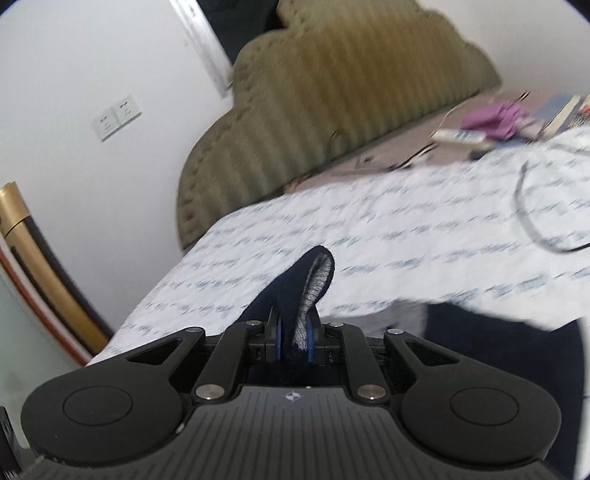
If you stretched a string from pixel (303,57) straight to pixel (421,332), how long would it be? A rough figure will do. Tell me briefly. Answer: As the crow flies, pixel (303,57) to pixel (421,332) is 97 cm.
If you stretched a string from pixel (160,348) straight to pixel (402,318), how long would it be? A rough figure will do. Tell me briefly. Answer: As the crow flies, pixel (160,348) to pixel (402,318) is 23 cm.
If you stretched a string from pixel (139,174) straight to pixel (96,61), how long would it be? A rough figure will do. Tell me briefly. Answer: As the crow flies, pixel (139,174) to pixel (96,61) is 50 cm.
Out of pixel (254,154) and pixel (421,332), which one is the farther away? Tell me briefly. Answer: Depth comparison of pixel (254,154) and pixel (421,332): the farther is pixel (254,154).
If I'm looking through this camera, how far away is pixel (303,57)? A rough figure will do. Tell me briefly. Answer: Along the camera's viewing axis, pixel (303,57) is 82 cm out.
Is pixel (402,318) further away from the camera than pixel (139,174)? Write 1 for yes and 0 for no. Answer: 0
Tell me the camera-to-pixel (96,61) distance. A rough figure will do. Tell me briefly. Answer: Seen from the camera, pixel (96,61) lies at a depth of 62 cm.
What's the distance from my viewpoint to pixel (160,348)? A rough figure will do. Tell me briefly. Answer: The distance from the camera to pixel (160,348) is 8 cm.
